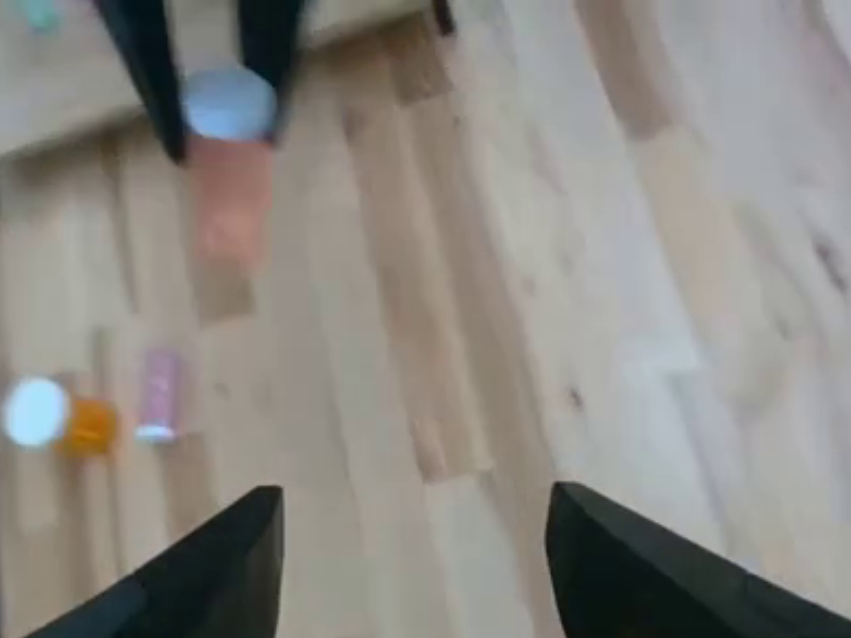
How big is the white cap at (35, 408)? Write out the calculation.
Real size ≈ 4.5 cm
Edges: (35, 377), (35, 447)
Apparent size = 447 - 377 = 70 px
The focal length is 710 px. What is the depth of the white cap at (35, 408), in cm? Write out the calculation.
Depth = focal length * real size / apparent size = 710 * 4.5 / 70 = 45.6 cm
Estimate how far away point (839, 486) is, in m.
0.370
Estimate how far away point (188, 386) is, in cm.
49.7
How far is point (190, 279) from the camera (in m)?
0.515
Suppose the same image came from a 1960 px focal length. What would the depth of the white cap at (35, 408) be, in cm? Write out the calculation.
Depth = focal length * real size / apparent size = 1960 * 4.5 / 70 = 126.0 cm
